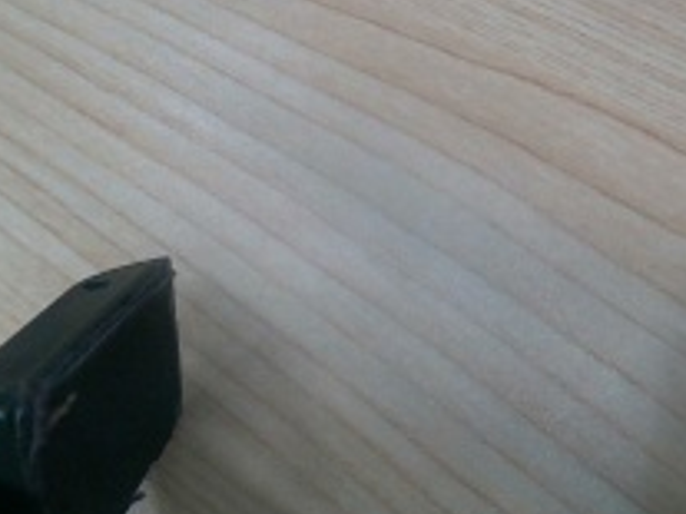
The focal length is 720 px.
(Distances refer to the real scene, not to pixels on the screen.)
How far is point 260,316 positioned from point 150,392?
4.6 cm

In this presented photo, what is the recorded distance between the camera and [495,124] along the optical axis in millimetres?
151

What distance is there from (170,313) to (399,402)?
0.047 metres

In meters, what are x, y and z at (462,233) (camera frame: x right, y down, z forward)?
(0.024, -0.004, 0.140)

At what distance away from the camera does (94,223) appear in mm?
151

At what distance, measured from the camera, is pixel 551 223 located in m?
0.139

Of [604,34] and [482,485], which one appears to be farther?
[604,34]

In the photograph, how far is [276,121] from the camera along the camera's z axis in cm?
15.7

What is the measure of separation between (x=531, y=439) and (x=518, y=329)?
0.79 inches

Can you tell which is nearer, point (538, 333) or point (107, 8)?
point (538, 333)

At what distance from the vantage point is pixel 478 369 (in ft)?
0.417

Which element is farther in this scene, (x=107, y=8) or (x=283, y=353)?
(x=107, y=8)

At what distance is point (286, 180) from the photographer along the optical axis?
15.0 cm

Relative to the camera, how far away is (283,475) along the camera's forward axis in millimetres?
123

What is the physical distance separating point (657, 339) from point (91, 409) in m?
0.096

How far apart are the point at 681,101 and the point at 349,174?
72mm

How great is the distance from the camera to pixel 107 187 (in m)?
0.155

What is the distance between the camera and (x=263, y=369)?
0.132 metres

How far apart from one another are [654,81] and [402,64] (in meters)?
0.055

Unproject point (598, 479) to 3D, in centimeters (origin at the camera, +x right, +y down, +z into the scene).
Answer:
(4.3, 3.7, 11.7)

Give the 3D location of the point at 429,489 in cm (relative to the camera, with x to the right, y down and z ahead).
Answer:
(1.5, 3.9, 11.9)
